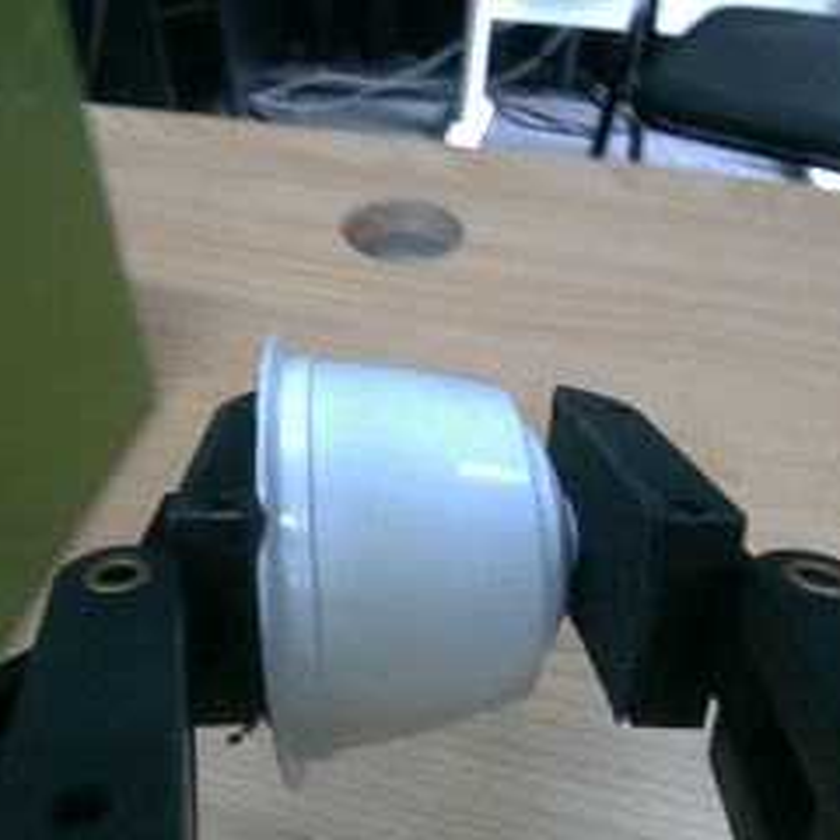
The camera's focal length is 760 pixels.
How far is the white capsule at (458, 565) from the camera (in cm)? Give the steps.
True span ≈ 3.3 cm
Opposite edges: (260, 565), (568, 565)
Span in pixels = 568 − 260 = 308 px
Depth = focal length × true span / span in pixels = 760 × 3.3 / 308 = 8.1 cm
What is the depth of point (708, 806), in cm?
15.5
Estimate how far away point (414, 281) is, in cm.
29.2
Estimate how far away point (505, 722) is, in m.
0.17
